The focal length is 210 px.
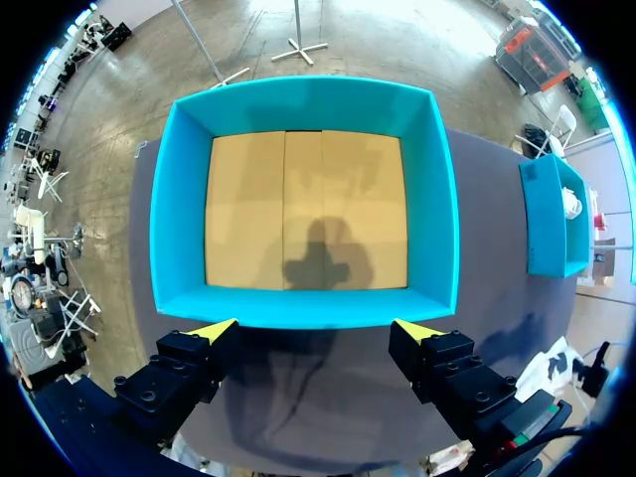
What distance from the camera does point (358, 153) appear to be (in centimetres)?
33.8

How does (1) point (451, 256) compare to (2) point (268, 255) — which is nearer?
(1) point (451, 256)

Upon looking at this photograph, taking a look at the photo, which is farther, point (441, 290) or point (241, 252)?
point (241, 252)

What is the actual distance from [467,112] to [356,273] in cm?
183.0

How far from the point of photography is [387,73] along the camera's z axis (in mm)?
1143

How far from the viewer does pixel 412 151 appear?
29.5 cm

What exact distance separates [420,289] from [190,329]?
0.428 m

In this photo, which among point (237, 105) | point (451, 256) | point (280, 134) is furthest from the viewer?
point (280, 134)

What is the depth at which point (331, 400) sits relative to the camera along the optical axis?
34.2cm

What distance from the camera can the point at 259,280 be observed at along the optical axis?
337mm

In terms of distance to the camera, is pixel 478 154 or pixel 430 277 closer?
pixel 430 277

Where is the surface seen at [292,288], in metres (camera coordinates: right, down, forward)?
(-0.039, 0.074, 0.337)

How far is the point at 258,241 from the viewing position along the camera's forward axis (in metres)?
0.337

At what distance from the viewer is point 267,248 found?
338mm

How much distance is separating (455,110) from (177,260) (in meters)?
1.913

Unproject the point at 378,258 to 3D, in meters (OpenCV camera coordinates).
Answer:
(0.102, 0.026, 0.338)

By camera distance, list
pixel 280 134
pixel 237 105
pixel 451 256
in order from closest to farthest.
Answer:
pixel 451 256
pixel 237 105
pixel 280 134

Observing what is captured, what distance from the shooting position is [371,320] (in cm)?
20.4

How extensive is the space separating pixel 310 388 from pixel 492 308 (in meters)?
0.443

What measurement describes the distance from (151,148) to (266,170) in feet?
1.044

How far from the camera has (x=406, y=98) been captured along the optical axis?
0.225m

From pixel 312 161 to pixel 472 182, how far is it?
34.2cm

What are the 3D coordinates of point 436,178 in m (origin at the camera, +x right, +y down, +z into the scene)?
(0.157, -0.085, 0.234)
